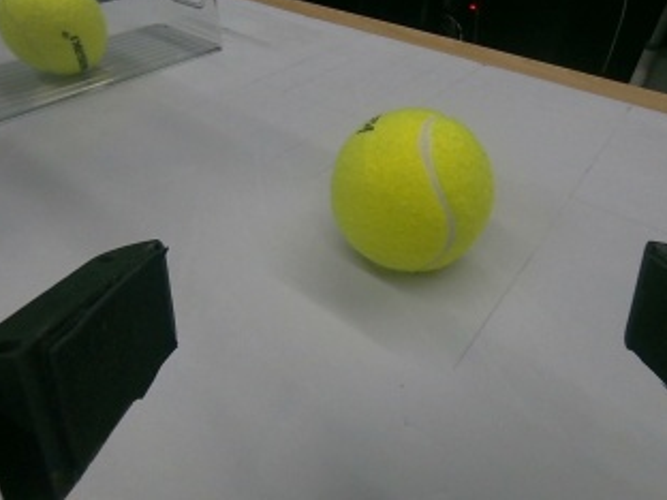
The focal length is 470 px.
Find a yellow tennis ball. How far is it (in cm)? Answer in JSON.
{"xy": [411, 191], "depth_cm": 16.1}
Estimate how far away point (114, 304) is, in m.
0.070
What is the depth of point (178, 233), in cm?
21.6
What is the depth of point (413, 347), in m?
0.174
